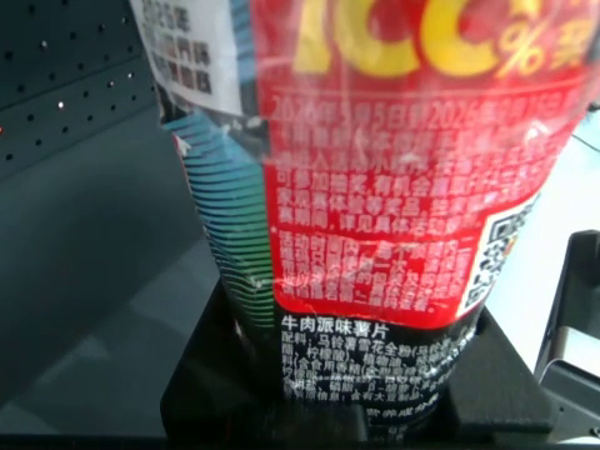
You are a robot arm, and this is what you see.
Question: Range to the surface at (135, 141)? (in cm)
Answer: 35.8

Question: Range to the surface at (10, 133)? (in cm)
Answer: 27.9

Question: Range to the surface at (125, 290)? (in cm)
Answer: 26.4

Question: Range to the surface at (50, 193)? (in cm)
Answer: 30.1

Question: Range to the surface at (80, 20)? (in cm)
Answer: 28.3

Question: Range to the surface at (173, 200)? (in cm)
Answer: 32.8

